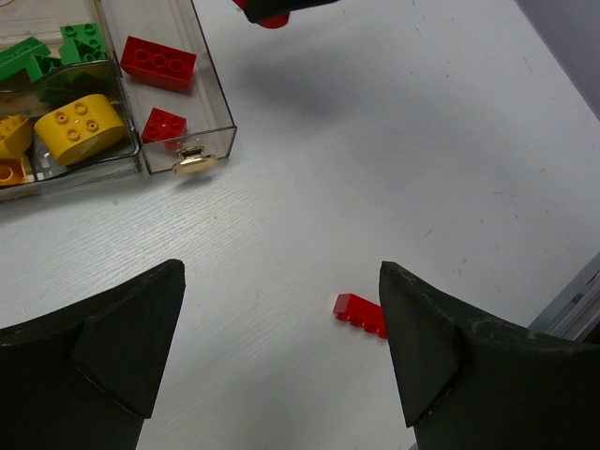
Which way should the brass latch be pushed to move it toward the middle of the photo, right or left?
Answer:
right
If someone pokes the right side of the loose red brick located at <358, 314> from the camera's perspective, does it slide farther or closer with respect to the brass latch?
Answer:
closer
